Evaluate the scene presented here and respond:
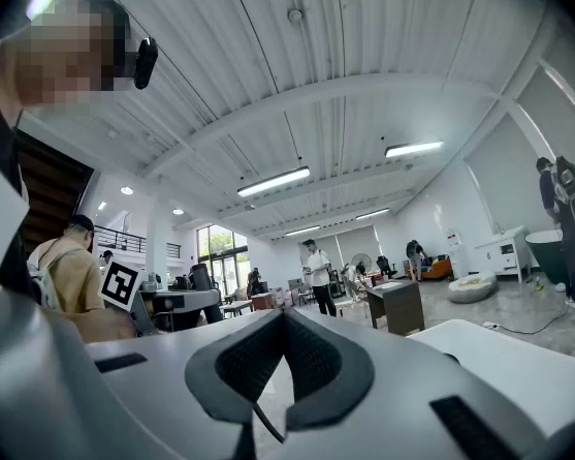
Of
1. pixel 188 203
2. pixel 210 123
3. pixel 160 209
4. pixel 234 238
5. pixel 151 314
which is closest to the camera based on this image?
pixel 151 314

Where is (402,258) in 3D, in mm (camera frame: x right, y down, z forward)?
(4007, 993, 4714)

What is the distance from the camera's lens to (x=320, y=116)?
167.6cm

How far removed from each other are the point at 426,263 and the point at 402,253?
95.3 centimetres

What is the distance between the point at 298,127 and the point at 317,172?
1094mm

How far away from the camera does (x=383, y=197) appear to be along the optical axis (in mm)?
4357

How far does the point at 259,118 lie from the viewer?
4.532 ft

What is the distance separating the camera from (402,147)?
1.854 m

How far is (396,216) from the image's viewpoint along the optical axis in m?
5.049

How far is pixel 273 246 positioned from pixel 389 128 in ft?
15.080

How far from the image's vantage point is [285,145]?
206.2cm

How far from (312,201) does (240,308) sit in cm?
298.2

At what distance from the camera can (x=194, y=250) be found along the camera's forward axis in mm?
5215

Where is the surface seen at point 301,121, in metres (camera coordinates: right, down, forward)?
(0.179, -1.344, 1.720)

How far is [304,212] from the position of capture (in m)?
4.540

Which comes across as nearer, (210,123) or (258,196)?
(210,123)

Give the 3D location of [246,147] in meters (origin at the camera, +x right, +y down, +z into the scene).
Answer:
(-0.559, -1.126, 1.959)

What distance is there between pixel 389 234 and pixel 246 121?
5.556 meters

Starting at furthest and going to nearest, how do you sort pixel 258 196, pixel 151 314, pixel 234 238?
pixel 234 238
pixel 258 196
pixel 151 314

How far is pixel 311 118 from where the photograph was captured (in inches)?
66.58

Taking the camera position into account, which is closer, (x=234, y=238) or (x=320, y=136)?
(x=320, y=136)

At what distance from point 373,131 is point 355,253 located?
400.3cm

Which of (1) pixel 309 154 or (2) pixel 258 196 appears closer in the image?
(1) pixel 309 154
